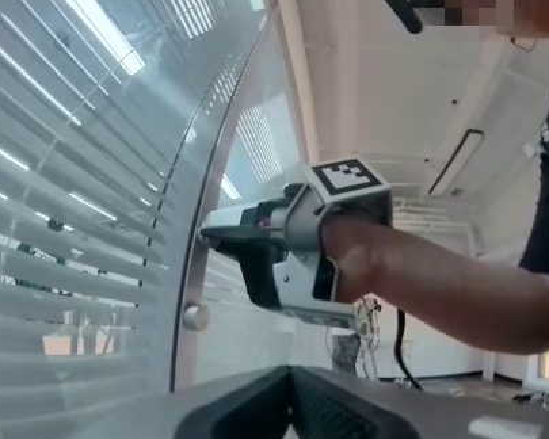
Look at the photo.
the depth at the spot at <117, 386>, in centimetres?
Somewhere near 11.5 centimetres.
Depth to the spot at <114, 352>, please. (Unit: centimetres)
It's 12.5 centimetres away.
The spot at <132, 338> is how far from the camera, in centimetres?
I'd estimate 14.7 centimetres.
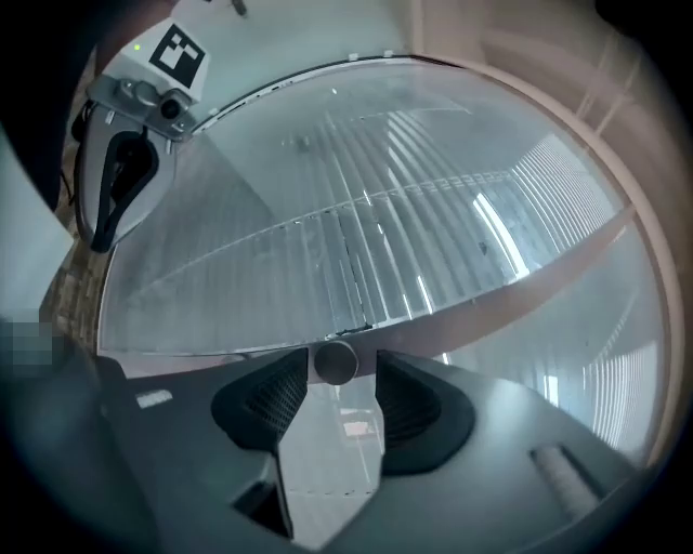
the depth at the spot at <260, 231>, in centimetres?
Somewhere near 21.5 centimetres.
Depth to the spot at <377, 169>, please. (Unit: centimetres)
It's 21.9 centimetres away.
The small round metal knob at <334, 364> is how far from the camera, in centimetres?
I'd estimate 10.3 centimetres.
